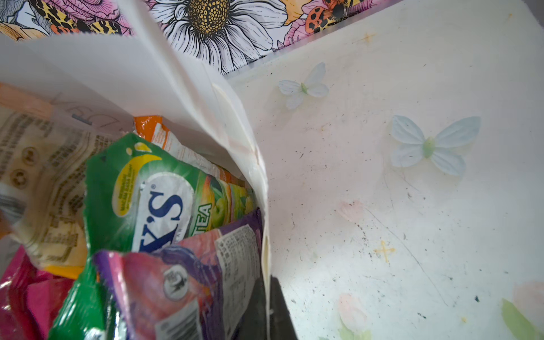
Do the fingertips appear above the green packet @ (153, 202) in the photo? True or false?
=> False
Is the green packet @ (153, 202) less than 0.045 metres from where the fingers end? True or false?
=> False
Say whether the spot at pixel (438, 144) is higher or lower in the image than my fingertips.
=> Higher
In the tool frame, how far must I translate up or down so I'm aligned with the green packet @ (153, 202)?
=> Up: 0.030 metres
